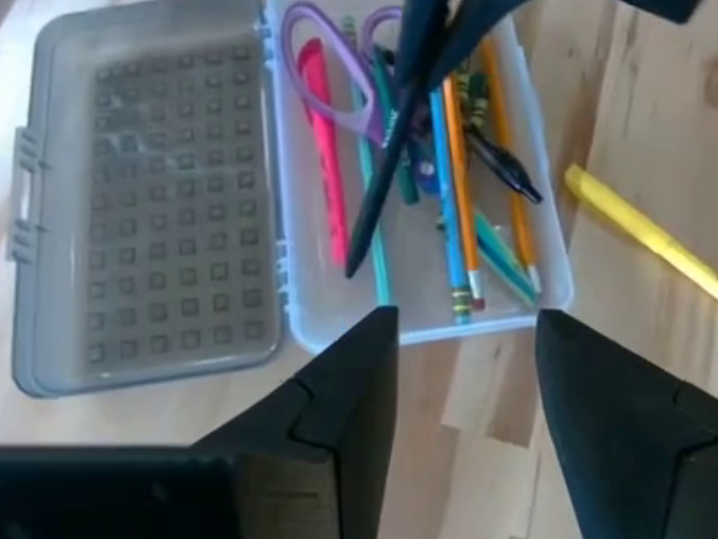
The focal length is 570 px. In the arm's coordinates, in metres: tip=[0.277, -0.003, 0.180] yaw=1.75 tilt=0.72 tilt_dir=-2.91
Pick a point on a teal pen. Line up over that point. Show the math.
Teal pen: at (377, 253)
Going straight down, the gripper lands at: (465, 413)
Gap right in the image ≈ -0.044 m
Gap up in the image ≈ 0.080 m
Image right, in the arm's axes = (cos(yaw), sin(yaw)) = (cos(1.75), sin(1.75)) = (-0.178, 0.984)
Image up, in the arm's axes = (-sin(yaw), cos(yaw)) = (-0.984, -0.178)
Move = gap right · image right + gap up · image up = -0.044 · (-0.178, 0.984) + 0.080 · (-0.984, -0.178) = (-0.071, -0.058) m
New position = tip + move = (0.277, -0.003) + (-0.071, -0.058) = (0.206, -0.061) m
Distance to move = √((-0.071)² + (-0.058)²) = 0.092 m
Lined up to begin with (within 0.02 m)? 0.092 ≥ 0.02, so no
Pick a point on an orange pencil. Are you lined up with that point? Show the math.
Orange pencil: at (459, 150)
Going straight down, the gripper lands at: (465, 413)
Gap right in the image ≈ 0.000 m
Gap up in the image ≈ 0.127 m
Image right, in the arm's axes = (cos(yaw), sin(yaw)) = (cos(1.75), sin(1.75)) = (-0.178, 0.984)
Image up, in the arm's axes = (-sin(yaw), cos(yaw)) = (-0.984, -0.178)
Move = gap right · image right + gap up · image up = 0.000 · (-0.178, 0.984) + 0.127 · (-0.984, -0.178) = (-0.125, -0.023) m
New position = tip + move = (0.277, -0.003) + (-0.125, -0.023) = (0.152, -0.026) m
Distance to move = √((-0.125)² + (-0.023)²) = 0.127 m
Lined up (within 0.02 m)? 0.127 ≥ 0.02, so no
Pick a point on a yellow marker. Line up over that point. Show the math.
Yellow marker: at (589, 191)
Going straight down, the gripper lands at: (465, 413)
Gap right in the image ≈ 0.068 m
Gap up in the image ≈ 0.110 m
Image right, in the arm's axes = (cos(yaw), sin(yaw)) = (cos(1.75), sin(1.75)) = (-0.178, 0.984)
Image up, in the arm's axes = (-sin(yaw), cos(yaw)) = (-0.984, -0.178)
Move = gap right · image right + gap up · image up = 0.068 · (-0.178, 0.984) + 0.110 · (-0.984, -0.178) = (-0.120, 0.047) m
New position = tip + move = (0.277, -0.003) + (-0.120, 0.047) = (0.157, 0.044) m
Distance to move = √((-0.120)² + 0.047²) = 0.129 m
Lined up to begin with (within 0.02 m)? 0.129 ≥ 0.02, so no
